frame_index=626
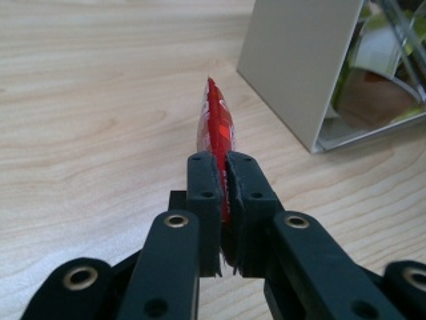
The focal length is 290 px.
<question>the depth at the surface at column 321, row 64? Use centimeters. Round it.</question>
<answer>21cm</answer>
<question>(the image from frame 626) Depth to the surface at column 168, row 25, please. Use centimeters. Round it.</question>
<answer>34cm</answer>
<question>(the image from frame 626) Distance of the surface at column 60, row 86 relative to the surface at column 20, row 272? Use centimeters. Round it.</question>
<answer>16cm</answer>
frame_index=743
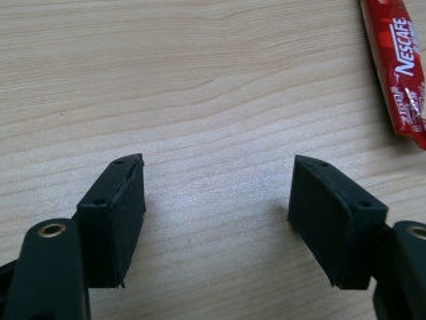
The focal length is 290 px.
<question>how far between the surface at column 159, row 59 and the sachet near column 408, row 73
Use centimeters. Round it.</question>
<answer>12cm</answer>
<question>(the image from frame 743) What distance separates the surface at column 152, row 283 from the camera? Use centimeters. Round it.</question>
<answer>9cm</answer>
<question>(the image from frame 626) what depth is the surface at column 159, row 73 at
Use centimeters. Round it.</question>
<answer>27cm</answer>
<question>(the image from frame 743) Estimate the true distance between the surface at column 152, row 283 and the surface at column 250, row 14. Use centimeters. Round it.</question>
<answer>16cm</answer>
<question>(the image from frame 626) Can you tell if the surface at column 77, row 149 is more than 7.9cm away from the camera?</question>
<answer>yes</answer>
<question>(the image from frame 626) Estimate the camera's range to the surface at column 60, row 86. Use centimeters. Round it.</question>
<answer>23cm</answer>
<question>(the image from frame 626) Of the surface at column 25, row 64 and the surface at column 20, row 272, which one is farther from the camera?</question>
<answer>the surface at column 25, row 64</answer>
